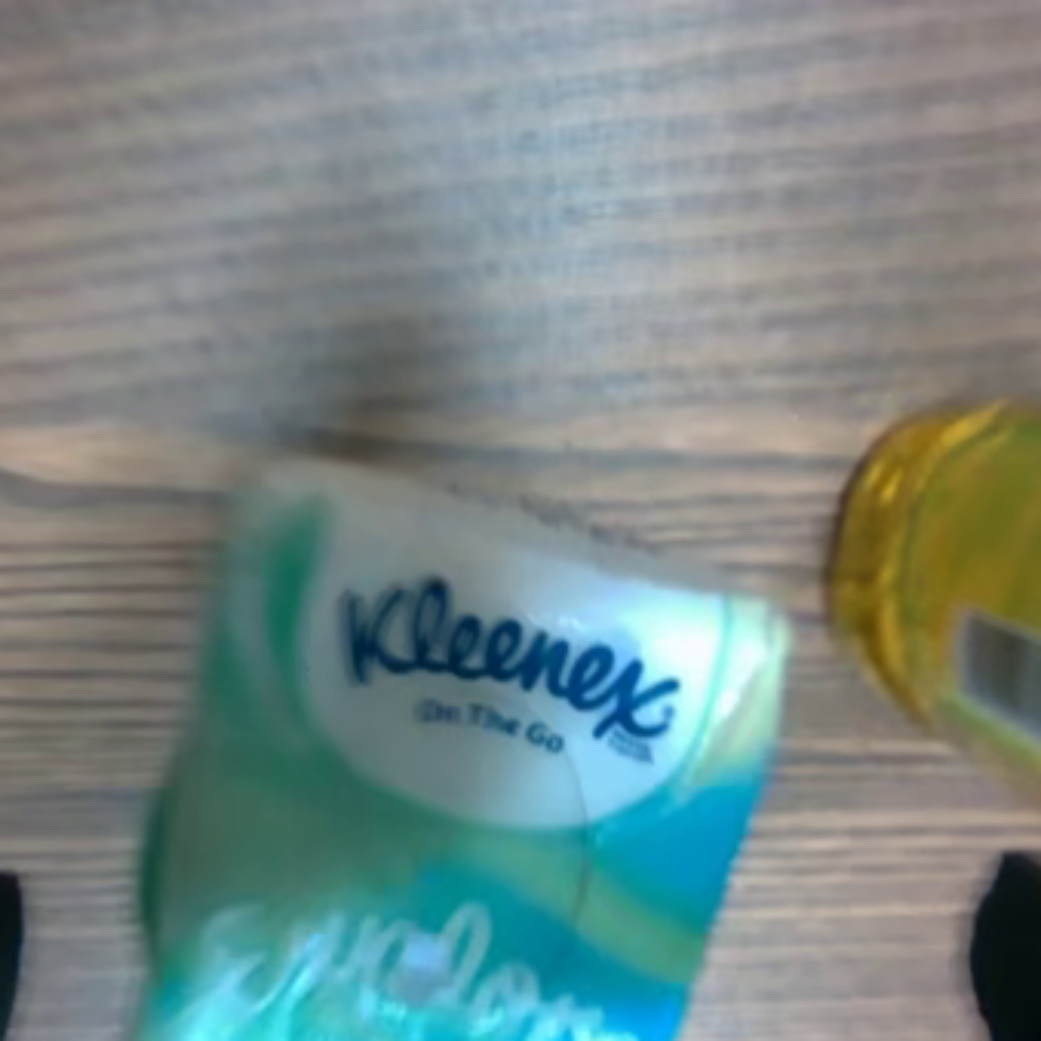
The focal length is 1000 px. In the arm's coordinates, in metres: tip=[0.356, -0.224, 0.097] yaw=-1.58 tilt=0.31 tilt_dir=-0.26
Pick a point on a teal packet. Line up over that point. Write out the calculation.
Teal packet: at (468, 781)
Going straight down, the gripper lands at: (450, 907)
Gap right in the image ≈ 0.001 m
Gap up in the image ≈ 0.016 m
Image right, in the arm's axes = (cos(yaw), sin(yaw)) = (cos(-1.58), sin(-1.58)) = (-0.009, -1.000)
Image up, in the arm's axes = (-sin(yaw), cos(yaw)) = (1.000, -0.009)
Move = gap right * image right + gap up * image up = 0.001 * (-0.009, -1.000) + 0.016 * (1.000, -0.009) = (0.016, -0.001) m
New position = tip + move = (0.356, -0.224) + (0.016, -0.001) = (0.372, -0.225) m
Distance to move = sqrt(0.016^2 + (-0.001)^2) = 0.016 m
Lined up already (within 0.02 m)? 0.016 < 0.02, so yes
